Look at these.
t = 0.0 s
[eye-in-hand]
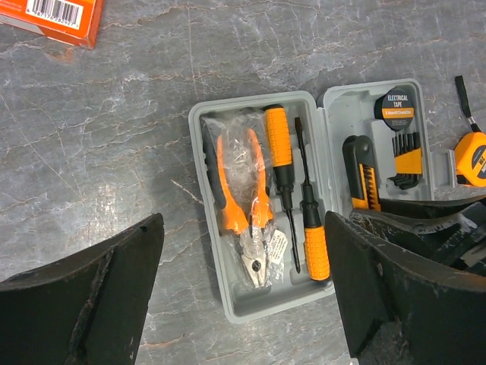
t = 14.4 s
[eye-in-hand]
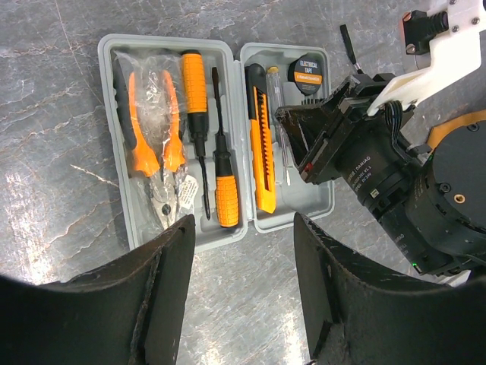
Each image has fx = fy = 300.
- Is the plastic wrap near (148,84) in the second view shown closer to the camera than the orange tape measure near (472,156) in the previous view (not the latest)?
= Yes
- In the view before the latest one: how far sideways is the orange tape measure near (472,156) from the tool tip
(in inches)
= 10.5 to the right
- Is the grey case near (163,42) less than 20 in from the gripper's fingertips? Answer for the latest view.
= Yes
